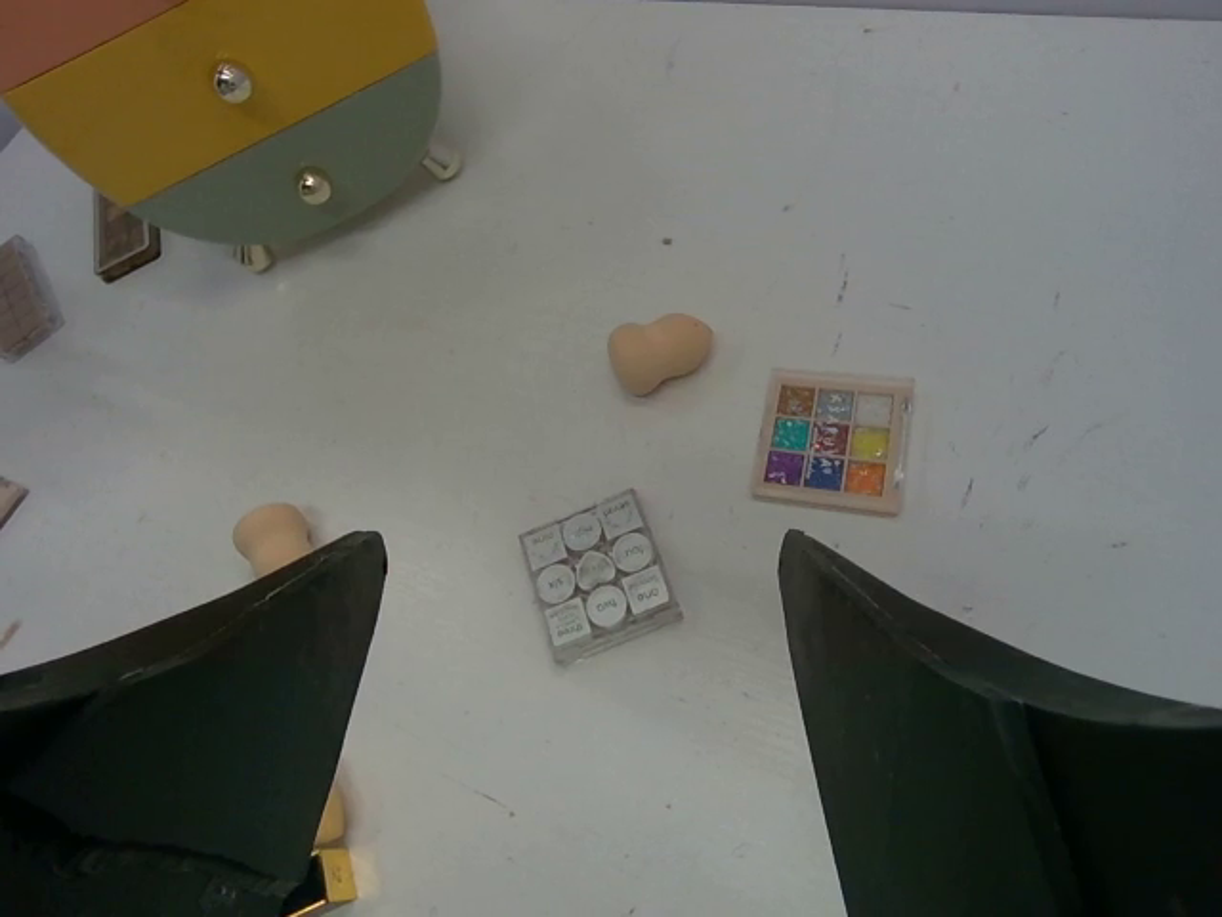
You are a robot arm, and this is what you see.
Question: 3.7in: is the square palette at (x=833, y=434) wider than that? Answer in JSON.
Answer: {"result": false}

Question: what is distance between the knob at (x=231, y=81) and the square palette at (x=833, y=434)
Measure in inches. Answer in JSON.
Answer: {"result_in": 14.8}

